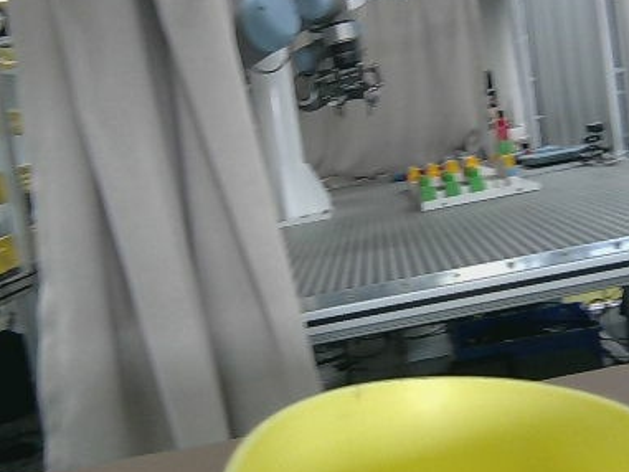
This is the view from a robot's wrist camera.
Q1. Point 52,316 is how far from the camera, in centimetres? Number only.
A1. 109.5

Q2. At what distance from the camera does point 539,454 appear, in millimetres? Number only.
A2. 150

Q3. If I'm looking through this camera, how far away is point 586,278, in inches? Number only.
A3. 43.2

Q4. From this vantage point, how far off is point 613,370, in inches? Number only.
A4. 20.3

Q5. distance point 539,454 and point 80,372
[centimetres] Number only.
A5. 100.8

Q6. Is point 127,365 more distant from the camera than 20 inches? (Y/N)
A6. Y.

